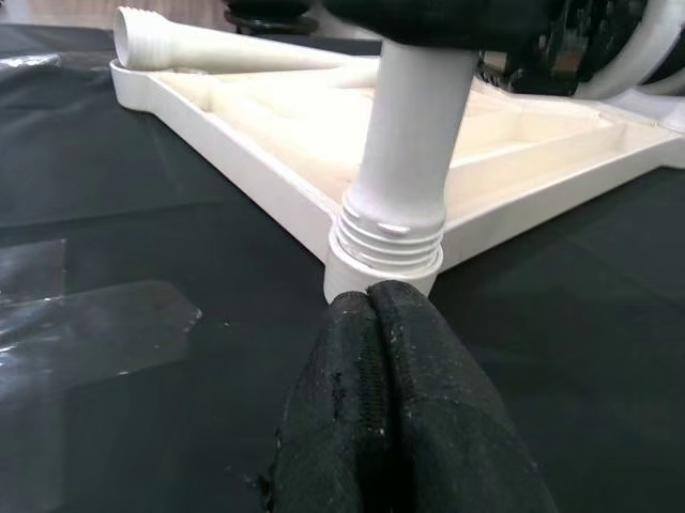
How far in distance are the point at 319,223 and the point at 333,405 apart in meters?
0.142

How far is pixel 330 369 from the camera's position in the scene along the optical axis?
66 millimetres

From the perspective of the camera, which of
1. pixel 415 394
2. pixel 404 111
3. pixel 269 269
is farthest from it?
pixel 269 269

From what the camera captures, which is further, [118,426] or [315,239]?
[315,239]

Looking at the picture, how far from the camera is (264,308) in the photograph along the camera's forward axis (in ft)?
0.628

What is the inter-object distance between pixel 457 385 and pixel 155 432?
0.385 feet

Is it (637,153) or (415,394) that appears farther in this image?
(637,153)

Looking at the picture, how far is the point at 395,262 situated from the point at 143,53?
0.287 meters

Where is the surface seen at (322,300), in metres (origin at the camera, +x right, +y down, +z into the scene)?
(-0.010, 0.020, 0.197)

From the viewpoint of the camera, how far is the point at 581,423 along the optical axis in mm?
164

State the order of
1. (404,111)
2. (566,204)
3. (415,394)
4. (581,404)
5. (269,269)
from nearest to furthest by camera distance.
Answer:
(415,394) < (404,111) < (581,404) < (269,269) < (566,204)

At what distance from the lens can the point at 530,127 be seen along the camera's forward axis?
0.413m

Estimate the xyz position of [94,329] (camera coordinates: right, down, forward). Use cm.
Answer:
(-9.9, 2.9, 17.3)

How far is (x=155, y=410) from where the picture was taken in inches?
5.84

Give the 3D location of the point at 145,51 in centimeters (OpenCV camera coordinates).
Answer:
(-15.1, -15.6, 32.9)

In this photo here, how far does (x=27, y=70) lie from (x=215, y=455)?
40.6 centimetres

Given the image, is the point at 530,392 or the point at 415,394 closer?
the point at 415,394

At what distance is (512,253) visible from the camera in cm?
24.8

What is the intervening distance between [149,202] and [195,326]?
101 millimetres

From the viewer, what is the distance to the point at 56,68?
39.4 centimetres

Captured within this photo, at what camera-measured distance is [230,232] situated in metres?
0.230

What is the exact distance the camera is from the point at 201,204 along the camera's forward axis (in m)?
0.246

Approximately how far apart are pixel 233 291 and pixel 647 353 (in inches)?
7.76
